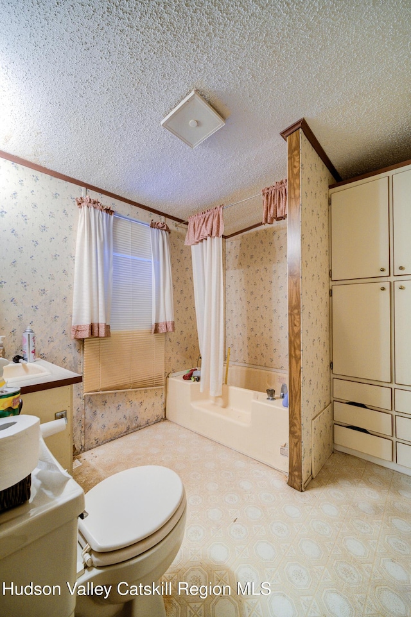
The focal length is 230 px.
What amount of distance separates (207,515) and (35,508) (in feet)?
4.36

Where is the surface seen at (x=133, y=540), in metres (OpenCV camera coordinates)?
(-0.23, 0.74, 0.75)

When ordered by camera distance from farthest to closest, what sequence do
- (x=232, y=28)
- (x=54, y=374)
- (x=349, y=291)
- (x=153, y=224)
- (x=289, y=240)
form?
(x=153, y=224) → (x=349, y=291) → (x=289, y=240) → (x=54, y=374) → (x=232, y=28)

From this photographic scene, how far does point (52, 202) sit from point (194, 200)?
1291 mm

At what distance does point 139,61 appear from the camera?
3.76ft

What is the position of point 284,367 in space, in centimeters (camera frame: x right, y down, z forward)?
(93, 70, 278)

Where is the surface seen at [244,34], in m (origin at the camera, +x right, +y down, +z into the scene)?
(0.17, -1.21, 1.04)

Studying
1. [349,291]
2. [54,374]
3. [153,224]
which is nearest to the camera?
[54,374]

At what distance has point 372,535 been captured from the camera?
1249mm

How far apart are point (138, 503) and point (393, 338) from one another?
6.36 ft

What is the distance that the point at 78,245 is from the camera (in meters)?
1.99

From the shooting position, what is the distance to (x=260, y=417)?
1898mm

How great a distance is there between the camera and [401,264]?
1730 mm

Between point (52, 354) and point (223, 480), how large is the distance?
1.65 meters

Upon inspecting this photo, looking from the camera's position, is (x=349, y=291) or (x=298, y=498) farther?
(x=349, y=291)

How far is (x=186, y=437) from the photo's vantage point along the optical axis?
2285 millimetres

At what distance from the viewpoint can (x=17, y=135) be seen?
157 cm

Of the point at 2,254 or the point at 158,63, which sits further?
the point at 2,254

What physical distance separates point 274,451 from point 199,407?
835 mm

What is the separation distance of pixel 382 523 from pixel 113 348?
2261mm

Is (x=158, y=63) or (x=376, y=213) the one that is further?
(x=376, y=213)

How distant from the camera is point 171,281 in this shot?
2.62 m

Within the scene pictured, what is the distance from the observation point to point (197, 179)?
2098 millimetres
